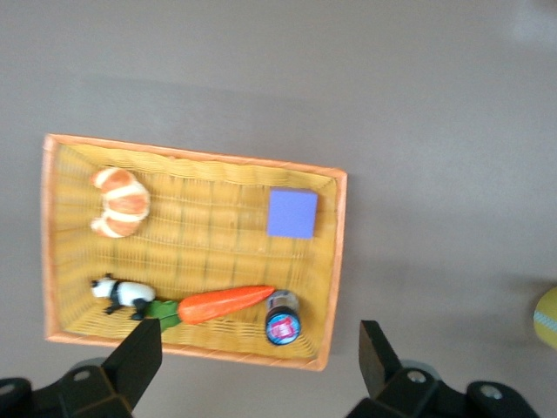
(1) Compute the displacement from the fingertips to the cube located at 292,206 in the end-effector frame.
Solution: 25 mm right, then 45 mm up, then 283 mm forward
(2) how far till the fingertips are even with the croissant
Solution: 291 mm
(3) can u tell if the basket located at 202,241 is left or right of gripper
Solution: Left
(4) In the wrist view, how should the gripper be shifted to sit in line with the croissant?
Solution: 198 mm left, then 53 mm up
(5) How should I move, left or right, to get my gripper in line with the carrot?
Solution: Left
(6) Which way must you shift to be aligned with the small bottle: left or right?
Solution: Right
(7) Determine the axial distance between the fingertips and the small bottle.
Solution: 266 mm
